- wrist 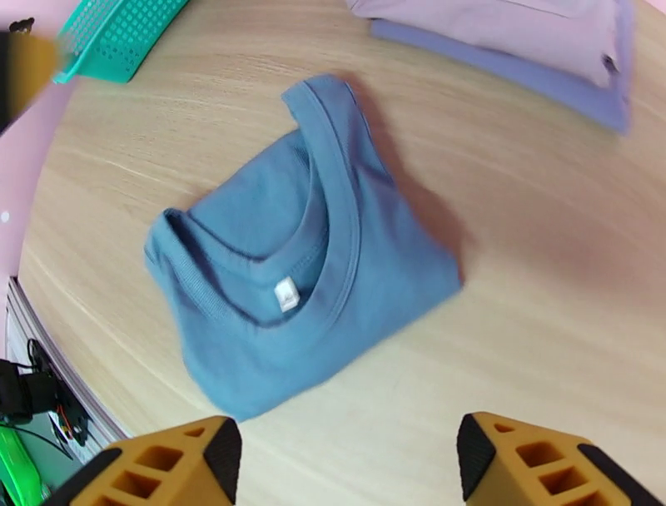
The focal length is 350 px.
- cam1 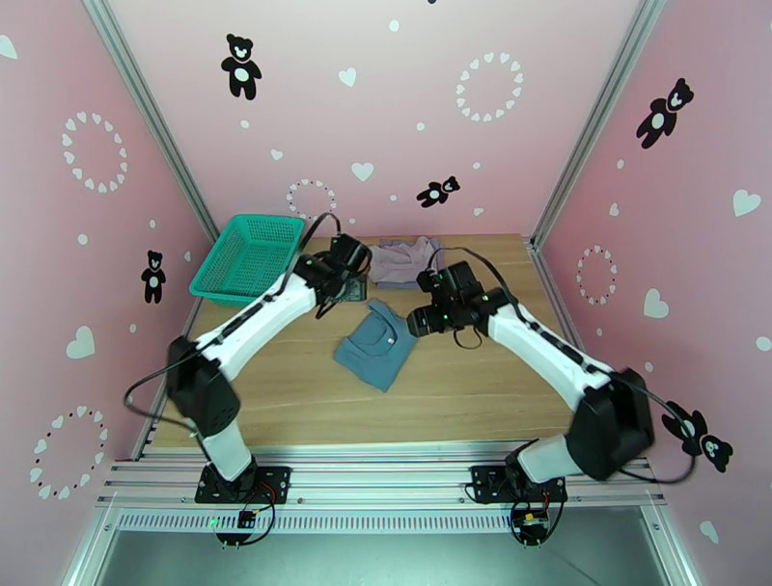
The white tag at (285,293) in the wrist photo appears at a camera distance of 237 millimetres.
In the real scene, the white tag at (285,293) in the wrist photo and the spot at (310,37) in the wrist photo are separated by 232 millimetres, point to point.
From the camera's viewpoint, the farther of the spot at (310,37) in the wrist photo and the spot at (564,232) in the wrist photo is the spot at (310,37) in the wrist photo.
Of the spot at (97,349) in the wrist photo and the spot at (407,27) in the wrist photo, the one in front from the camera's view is the spot at (407,27) in the wrist photo.
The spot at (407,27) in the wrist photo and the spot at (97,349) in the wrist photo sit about 455 millimetres from each other.
